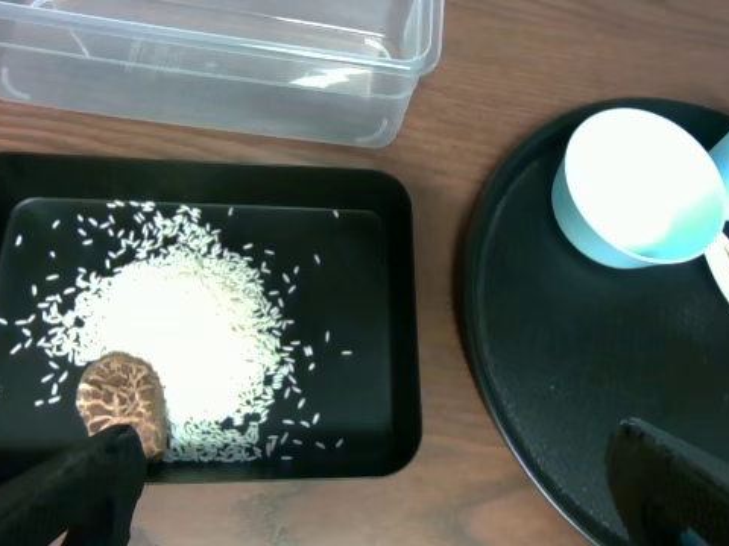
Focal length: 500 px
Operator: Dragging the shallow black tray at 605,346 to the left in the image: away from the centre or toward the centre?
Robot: toward the centre
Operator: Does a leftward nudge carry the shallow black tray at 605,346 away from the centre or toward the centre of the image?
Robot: toward the centre
